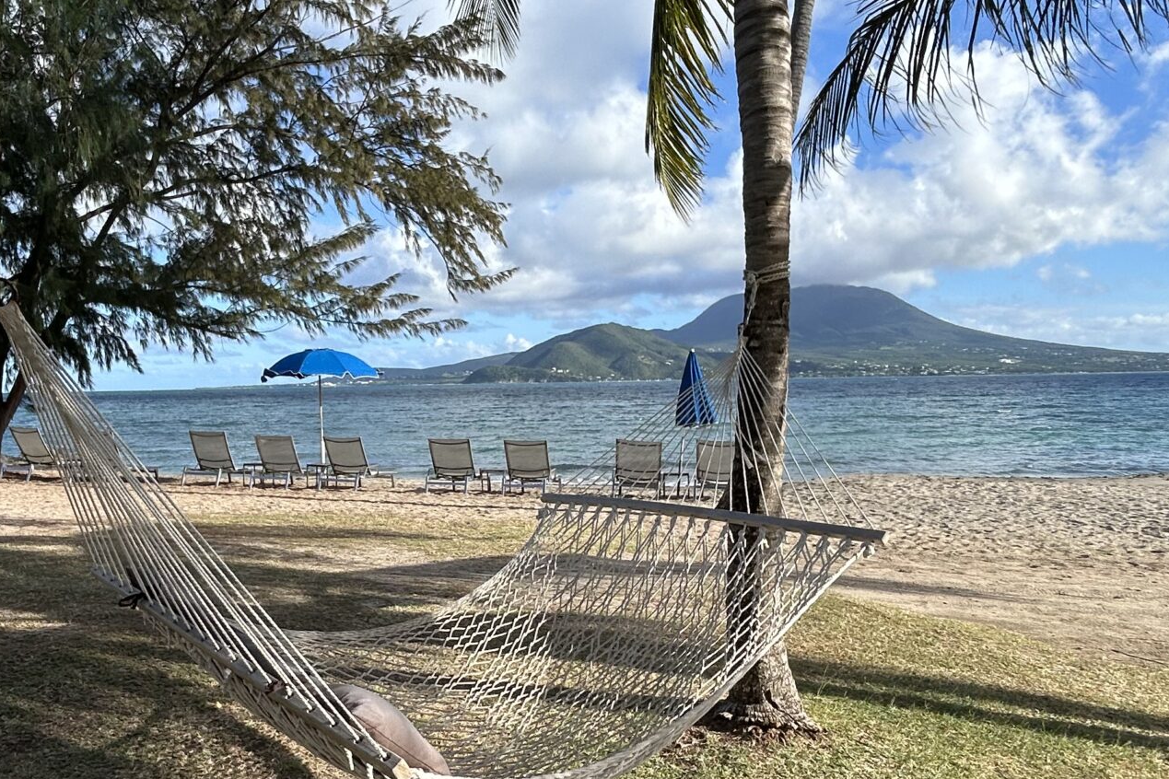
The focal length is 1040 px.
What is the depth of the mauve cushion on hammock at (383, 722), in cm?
251.4
